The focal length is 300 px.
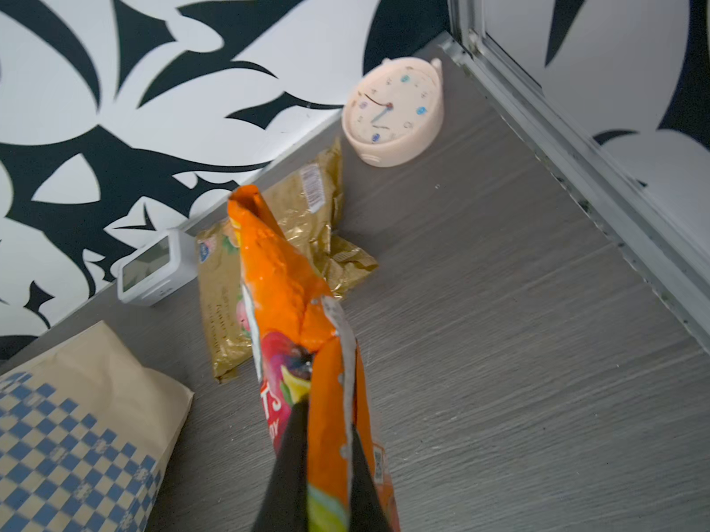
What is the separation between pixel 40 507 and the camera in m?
0.243

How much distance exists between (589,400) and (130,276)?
60.7 centimetres

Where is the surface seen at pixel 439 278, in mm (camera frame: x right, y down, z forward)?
(89, 13, 319)

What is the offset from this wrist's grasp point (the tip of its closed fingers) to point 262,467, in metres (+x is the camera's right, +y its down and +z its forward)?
(-0.104, 0.164, 0.241)

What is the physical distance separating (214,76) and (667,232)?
0.522 meters

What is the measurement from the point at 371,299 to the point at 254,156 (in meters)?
0.320

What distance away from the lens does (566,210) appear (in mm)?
292

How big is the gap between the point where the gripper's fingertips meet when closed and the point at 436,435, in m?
0.216

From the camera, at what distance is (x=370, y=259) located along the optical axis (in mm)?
307

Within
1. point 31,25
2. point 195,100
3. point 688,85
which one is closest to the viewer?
point 688,85

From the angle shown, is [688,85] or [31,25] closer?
[688,85]

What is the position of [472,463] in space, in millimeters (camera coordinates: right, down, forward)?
(100, 157, 256)

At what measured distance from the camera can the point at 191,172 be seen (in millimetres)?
486

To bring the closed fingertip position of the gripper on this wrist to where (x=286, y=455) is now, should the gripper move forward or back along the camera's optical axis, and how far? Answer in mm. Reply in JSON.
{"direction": "back", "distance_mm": 31}

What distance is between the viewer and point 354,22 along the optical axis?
1.278ft

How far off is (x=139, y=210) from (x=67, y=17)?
0.271 m

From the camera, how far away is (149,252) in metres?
0.474

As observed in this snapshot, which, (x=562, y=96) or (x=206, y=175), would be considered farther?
(x=206, y=175)

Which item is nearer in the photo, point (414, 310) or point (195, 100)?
point (414, 310)

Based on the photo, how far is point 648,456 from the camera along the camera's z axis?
218mm

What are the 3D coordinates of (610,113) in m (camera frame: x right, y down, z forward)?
(0.244, -0.136, 0.295)

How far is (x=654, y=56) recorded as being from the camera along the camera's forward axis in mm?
238

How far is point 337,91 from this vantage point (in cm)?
45.3

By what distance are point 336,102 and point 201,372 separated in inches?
16.97

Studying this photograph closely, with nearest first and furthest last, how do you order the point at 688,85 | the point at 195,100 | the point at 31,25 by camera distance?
1. the point at 688,85
2. the point at 31,25
3. the point at 195,100

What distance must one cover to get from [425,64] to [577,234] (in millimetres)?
258

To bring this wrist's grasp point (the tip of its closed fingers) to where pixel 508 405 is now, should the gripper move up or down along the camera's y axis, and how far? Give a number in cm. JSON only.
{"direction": "down", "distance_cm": 6.0}
